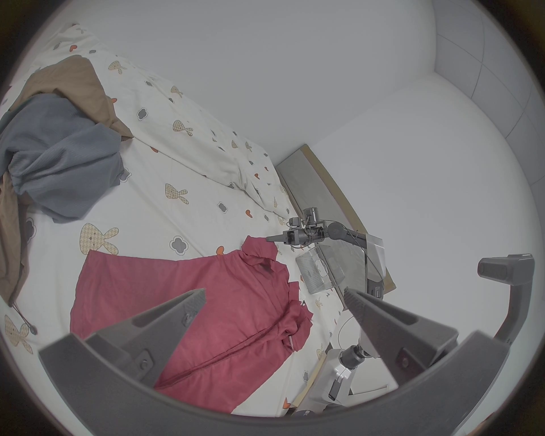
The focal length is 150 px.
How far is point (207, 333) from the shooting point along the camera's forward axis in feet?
0.789

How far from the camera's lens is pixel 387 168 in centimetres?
108.8

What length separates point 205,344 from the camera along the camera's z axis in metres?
0.222

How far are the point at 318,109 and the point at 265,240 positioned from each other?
1223 millimetres

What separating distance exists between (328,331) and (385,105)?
209.0 cm

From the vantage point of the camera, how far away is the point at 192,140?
18.14 inches

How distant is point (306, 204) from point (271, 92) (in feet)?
3.058

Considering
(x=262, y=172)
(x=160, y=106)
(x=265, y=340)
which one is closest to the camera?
(x=265, y=340)

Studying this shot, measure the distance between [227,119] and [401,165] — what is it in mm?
1488

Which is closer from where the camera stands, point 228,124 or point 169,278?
point 169,278

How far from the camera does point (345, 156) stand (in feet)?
4.256

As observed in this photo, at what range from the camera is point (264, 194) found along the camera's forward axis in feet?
2.492

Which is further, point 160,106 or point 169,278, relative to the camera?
point 160,106

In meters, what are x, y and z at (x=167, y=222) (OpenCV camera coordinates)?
(-0.256, 0.008, 0.313)

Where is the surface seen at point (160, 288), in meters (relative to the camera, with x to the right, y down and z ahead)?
(-0.211, 0.131, 0.220)

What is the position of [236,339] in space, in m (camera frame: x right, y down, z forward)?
(-0.085, 0.282, 0.280)

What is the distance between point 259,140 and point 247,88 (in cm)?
45.7

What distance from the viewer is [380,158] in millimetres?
1122

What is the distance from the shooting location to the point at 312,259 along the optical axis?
0.728 m

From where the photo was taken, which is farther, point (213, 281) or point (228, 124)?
point (228, 124)

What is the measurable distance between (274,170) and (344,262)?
884mm

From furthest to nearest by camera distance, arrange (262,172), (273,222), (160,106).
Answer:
(262,172) → (273,222) → (160,106)

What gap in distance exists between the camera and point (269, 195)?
785 millimetres
